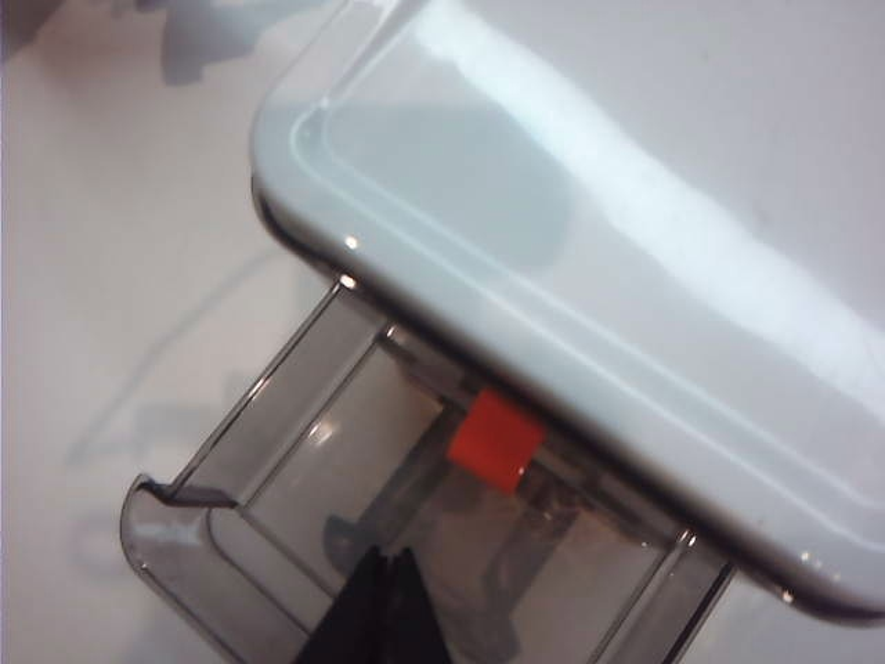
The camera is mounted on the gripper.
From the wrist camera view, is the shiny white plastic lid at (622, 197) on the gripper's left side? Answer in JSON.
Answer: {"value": false}
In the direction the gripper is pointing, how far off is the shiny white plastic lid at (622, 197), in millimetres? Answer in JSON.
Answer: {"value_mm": 47}
